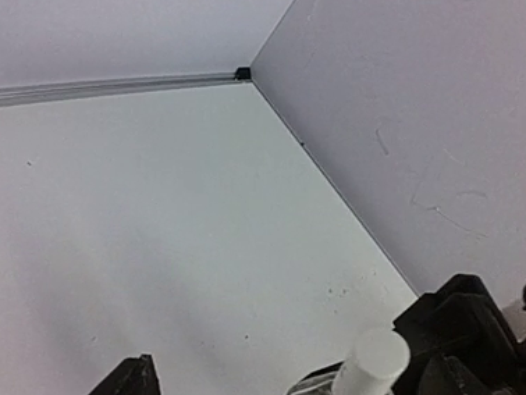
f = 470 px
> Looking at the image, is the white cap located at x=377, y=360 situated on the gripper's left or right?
Hmm, right.
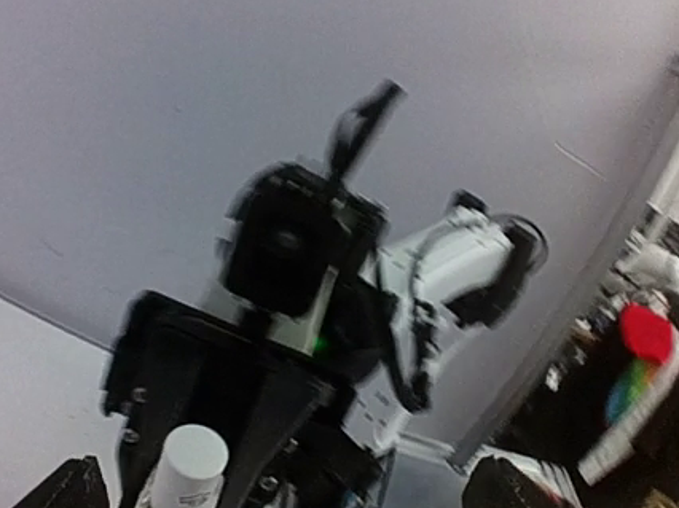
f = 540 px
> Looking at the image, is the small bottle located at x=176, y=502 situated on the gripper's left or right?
Hmm, left.
